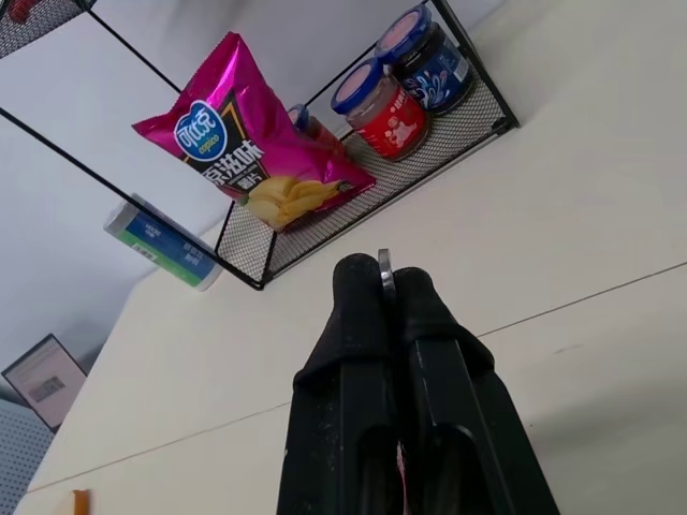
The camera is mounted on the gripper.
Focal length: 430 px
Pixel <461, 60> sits 37.3 cm from the camera.
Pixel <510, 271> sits 24.3 cm from the camera.
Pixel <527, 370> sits 20.1 cm from the camera.
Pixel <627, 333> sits 18.1 cm from the camera.
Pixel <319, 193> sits 40.8 cm from the camera.
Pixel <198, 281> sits 56.1 cm from the camera.
